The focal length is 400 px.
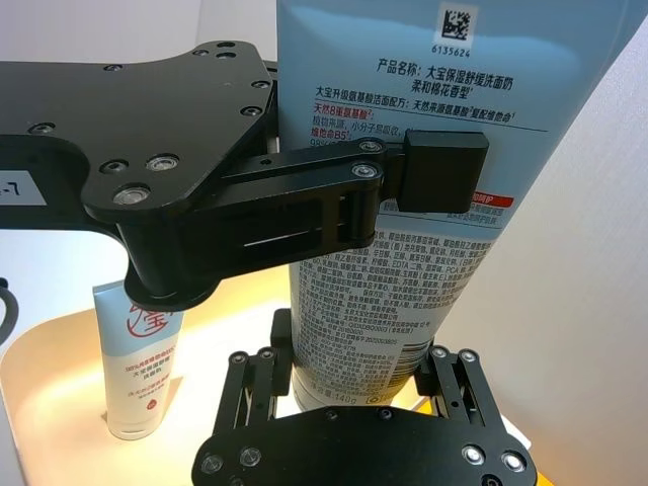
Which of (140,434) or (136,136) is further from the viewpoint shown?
(140,434)

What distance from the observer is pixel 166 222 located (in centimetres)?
7.3

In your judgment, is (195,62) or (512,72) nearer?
(512,72)

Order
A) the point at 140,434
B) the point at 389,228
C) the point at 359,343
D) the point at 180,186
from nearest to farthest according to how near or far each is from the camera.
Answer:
the point at 180,186 → the point at 389,228 → the point at 359,343 → the point at 140,434

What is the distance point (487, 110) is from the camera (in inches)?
3.33

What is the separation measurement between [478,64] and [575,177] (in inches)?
11.40

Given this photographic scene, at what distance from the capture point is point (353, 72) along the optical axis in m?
0.083

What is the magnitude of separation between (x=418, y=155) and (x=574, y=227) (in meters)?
0.298

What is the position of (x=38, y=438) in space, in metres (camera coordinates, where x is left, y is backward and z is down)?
(0.245, -0.337, 0.168)

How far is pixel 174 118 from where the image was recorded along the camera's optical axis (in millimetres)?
90

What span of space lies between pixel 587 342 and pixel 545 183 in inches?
5.38

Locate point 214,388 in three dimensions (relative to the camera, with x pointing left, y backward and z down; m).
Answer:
(0.120, -0.425, 0.156)

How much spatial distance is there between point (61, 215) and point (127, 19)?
0.789m

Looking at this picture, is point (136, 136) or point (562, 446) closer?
point (136, 136)

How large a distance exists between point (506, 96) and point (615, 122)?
0.278 metres

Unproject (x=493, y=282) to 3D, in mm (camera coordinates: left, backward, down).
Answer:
(-159, -376, 38)

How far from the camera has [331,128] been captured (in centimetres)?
9.1

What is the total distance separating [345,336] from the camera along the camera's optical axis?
0.438 ft

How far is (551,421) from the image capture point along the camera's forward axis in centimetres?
35.8

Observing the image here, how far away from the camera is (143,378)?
32.0cm

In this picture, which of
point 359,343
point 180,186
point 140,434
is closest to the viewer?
point 180,186

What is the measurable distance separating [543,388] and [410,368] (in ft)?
0.931

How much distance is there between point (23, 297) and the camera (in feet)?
1.617
